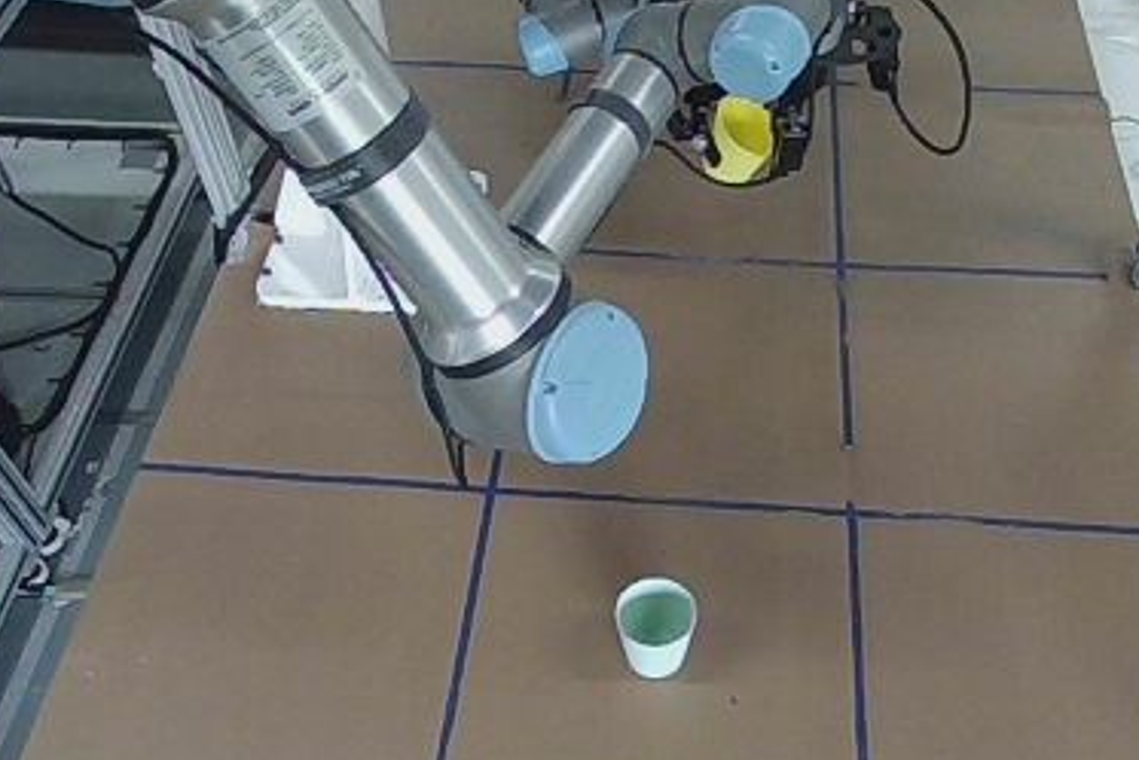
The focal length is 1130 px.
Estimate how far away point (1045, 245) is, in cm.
149.4
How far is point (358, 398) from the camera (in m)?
1.327
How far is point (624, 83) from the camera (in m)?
1.009
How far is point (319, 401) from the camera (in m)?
1.328
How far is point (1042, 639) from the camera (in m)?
1.152
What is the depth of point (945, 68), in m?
1.716
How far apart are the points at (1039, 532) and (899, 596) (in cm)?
18.2
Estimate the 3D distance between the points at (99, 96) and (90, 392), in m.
1.192
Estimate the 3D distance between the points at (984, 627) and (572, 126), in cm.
63.3
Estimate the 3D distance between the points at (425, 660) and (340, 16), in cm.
64.3
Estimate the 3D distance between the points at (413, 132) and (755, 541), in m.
0.639
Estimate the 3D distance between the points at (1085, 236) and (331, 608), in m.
1.080
